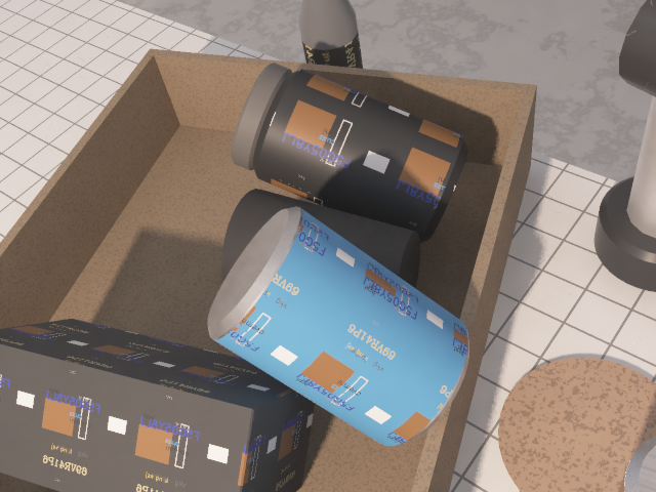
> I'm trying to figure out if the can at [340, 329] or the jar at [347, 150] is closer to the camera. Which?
The can.
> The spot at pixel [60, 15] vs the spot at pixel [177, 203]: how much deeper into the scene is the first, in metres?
About 0.215 metres.
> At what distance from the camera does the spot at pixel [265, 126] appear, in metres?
About 0.457 metres.
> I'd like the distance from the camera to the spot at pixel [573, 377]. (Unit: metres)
About 0.441 metres.
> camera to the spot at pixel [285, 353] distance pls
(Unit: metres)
About 0.334 metres.
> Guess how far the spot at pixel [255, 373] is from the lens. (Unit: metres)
About 0.403 metres.
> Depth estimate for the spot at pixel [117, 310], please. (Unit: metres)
About 0.525 metres.
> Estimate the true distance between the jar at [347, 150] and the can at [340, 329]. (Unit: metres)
About 0.152 metres.
